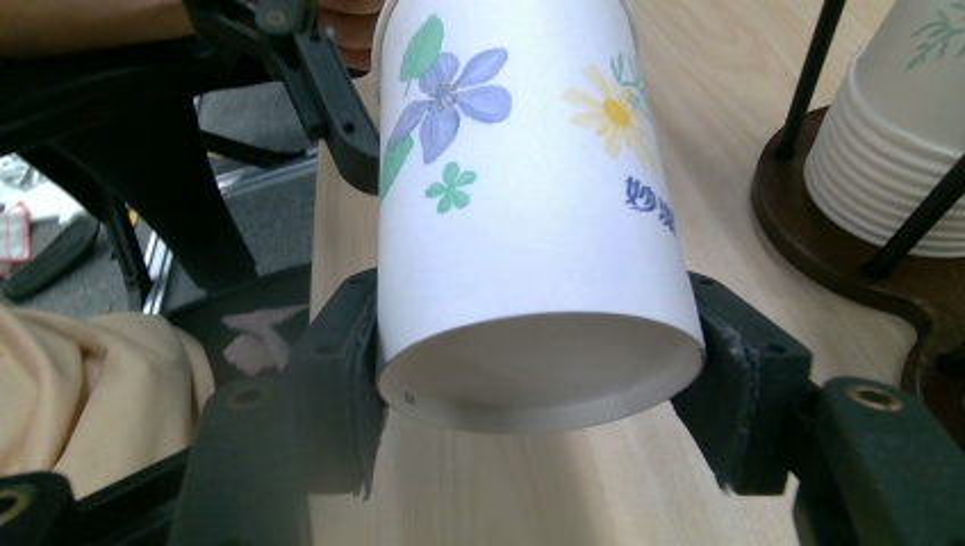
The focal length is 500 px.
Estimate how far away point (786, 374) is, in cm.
6.8
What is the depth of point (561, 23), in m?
0.073
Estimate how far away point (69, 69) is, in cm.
30.7
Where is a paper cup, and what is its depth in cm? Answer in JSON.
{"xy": [540, 324], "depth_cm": 6.1}
